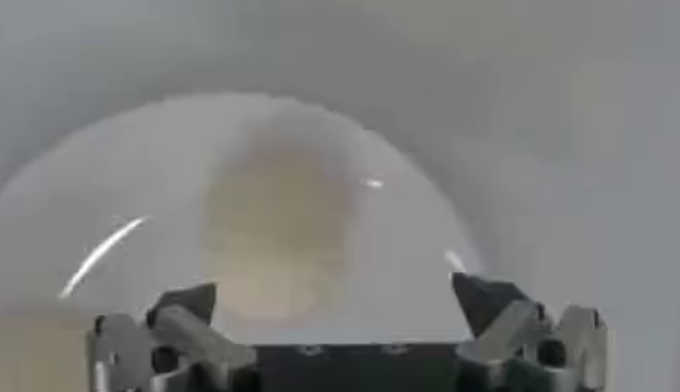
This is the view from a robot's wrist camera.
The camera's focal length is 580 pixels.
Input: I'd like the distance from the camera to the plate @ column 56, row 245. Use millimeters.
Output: roughly 283 millimeters
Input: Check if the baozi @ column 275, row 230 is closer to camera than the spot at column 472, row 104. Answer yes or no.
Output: yes
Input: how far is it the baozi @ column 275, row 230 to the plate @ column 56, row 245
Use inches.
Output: roughly 4 inches
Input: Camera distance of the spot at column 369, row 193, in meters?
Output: roughly 0.35 meters
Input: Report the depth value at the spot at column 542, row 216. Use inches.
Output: roughly 16 inches
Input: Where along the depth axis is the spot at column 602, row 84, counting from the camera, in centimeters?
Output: roughly 43 centimeters
